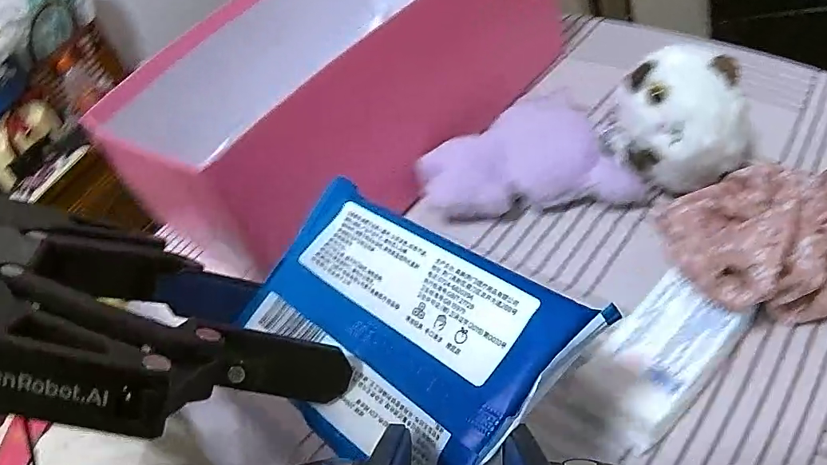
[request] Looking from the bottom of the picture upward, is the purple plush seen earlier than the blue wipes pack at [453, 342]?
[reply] No.
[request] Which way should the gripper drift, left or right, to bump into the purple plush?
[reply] Right.
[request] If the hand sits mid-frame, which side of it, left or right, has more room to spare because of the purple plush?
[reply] Left.
